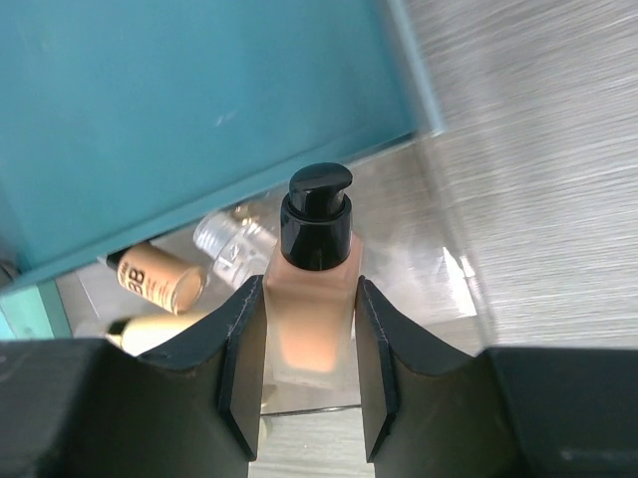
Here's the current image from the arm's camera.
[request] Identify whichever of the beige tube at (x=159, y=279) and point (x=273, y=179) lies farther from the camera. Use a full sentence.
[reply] Of the beige tube at (x=159, y=279) and point (x=273, y=179), the more remote from the camera is the beige tube at (x=159, y=279).
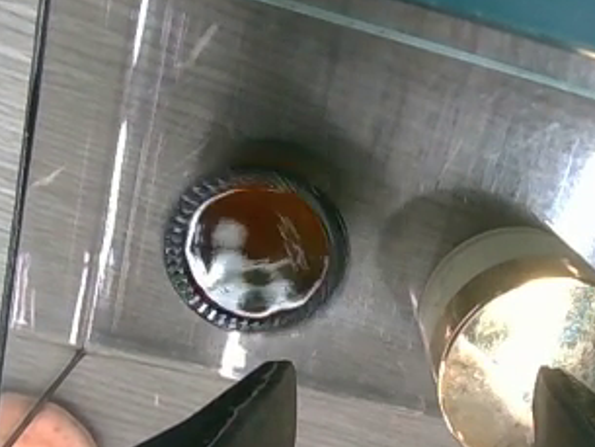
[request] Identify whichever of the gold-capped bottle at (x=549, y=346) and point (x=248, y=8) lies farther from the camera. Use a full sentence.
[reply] Of the gold-capped bottle at (x=549, y=346) and point (x=248, y=8), the more remote from the camera is point (x=248, y=8).
